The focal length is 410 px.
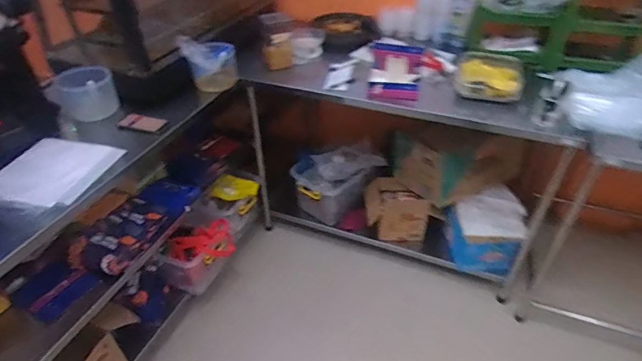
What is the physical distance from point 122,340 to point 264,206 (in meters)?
0.955

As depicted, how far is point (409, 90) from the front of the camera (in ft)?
4.943

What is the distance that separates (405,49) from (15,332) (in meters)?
1.564

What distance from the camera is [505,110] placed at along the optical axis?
58.65 inches

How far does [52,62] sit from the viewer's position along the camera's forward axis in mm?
1444

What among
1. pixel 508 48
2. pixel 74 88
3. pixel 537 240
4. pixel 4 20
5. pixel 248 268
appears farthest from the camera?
pixel 248 268

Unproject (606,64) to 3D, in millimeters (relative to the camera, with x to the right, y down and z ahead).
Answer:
(1074, -437, 1550)

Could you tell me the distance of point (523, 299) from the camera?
5.634 ft

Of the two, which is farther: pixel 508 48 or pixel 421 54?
pixel 508 48

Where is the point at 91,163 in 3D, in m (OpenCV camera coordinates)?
(-0.651, -0.048, 1.169)

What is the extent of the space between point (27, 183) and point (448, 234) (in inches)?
62.96

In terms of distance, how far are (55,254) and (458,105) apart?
1.557 meters

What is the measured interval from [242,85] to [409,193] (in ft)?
2.911

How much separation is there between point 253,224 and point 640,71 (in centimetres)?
176.9

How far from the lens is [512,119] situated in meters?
1.489

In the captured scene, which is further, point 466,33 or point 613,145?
point 466,33

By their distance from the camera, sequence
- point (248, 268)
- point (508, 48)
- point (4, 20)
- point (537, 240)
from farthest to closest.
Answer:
point (248, 268) → point (508, 48) → point (537, 240) → point (4, 20)

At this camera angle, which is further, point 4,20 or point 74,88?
point 74,88

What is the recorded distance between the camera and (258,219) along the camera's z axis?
2.189 meters

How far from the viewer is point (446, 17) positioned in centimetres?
185.3

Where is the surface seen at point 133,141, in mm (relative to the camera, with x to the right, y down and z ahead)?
(-624, -131, 1370)

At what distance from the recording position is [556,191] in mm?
1399

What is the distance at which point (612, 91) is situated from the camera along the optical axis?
141.9 cm
